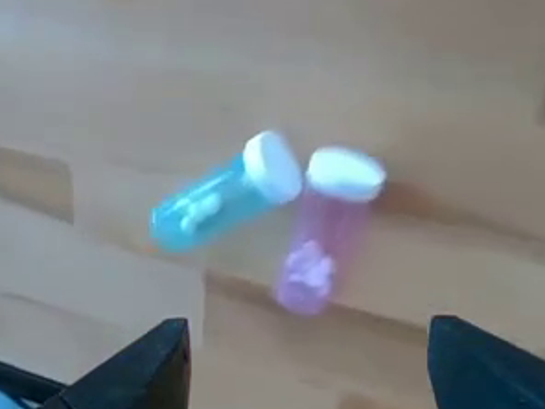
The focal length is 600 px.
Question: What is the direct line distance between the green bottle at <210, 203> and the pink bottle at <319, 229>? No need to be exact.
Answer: 5 centimeters

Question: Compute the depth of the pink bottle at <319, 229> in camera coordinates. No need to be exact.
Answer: 24 centimeters

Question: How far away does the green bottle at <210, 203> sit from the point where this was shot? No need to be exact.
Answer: 24 centimeters

